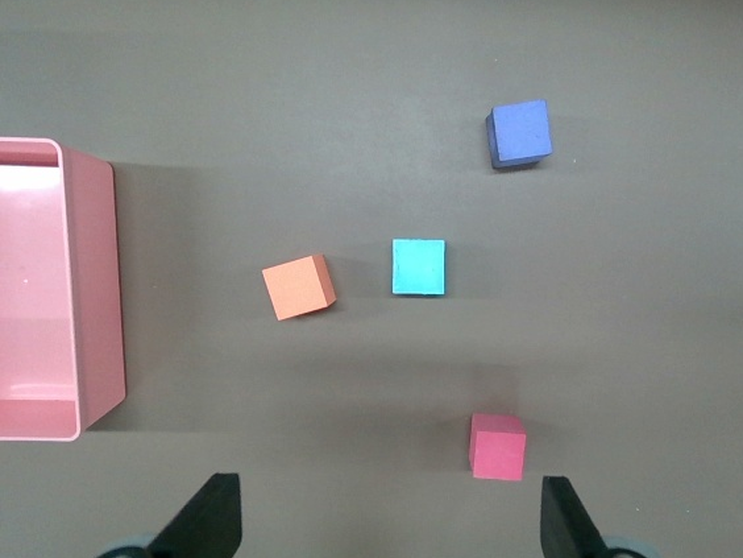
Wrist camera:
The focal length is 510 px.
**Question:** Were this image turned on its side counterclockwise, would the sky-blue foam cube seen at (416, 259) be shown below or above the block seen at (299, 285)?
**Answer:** above

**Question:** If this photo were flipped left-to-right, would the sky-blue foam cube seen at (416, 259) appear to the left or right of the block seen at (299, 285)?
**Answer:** left

